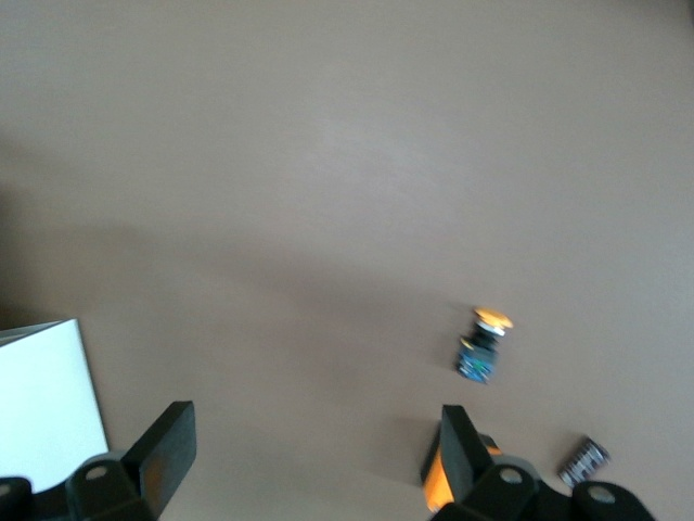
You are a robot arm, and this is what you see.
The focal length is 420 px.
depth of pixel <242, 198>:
479 mm
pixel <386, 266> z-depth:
490 mm
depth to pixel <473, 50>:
456 mm
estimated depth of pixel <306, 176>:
476 mm
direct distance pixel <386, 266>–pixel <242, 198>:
183 mm
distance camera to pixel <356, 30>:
454 mm
